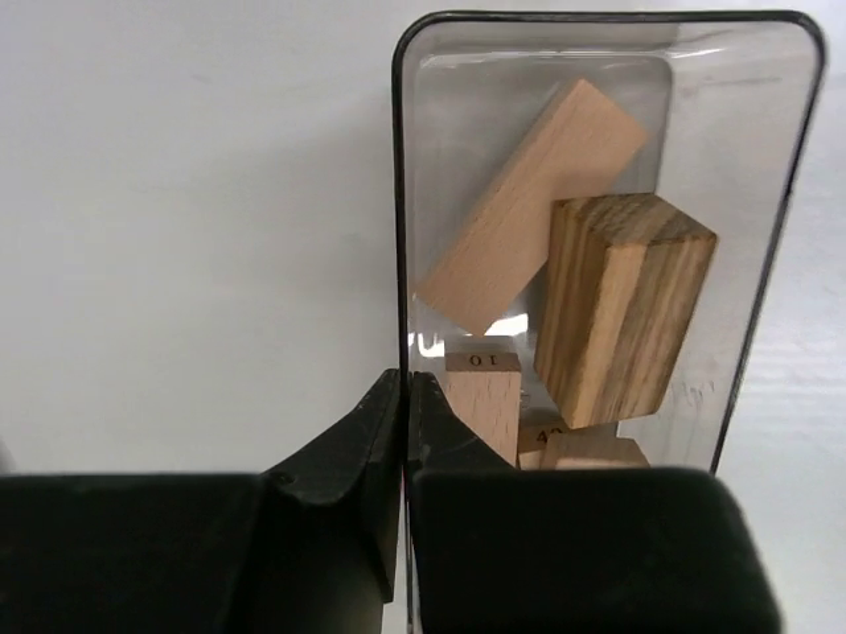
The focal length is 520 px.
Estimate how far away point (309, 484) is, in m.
0.070
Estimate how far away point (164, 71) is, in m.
0.183
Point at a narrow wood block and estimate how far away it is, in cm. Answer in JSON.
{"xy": [583, 141], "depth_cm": 14.7}
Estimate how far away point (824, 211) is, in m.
0.149
